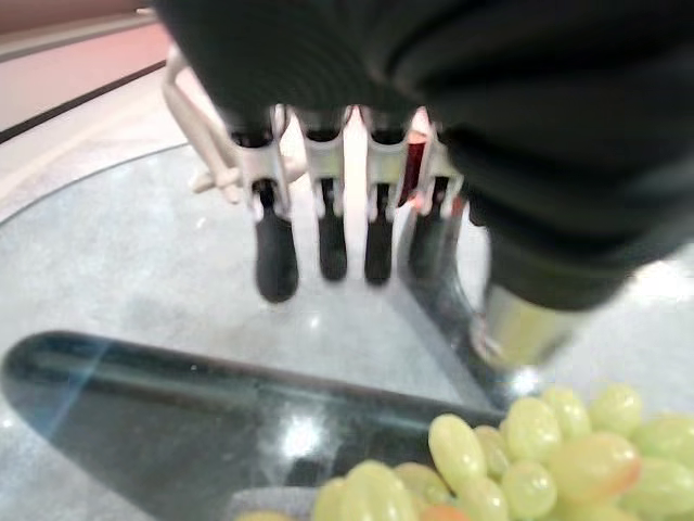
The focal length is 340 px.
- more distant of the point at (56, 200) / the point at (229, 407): the point at (56, 200)
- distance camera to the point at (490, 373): 22.1 cm
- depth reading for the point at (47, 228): 28.5 cm
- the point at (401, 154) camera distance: 13.3 cm
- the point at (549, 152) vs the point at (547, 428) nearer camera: the point at (549, 152)
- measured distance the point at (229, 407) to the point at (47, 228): 23.7 cm
